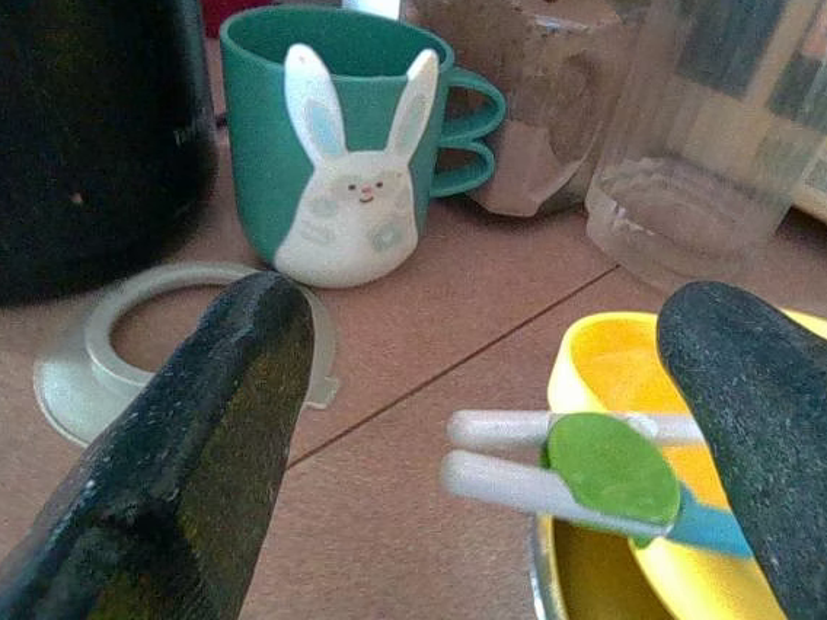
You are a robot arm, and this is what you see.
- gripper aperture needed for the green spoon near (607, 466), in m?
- ~0.026 meters
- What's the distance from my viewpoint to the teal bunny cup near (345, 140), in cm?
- ~19.1 centimeters
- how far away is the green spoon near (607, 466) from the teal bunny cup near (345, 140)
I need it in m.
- ~0.130 meters
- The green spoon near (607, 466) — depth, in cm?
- ~11.1 centimeters
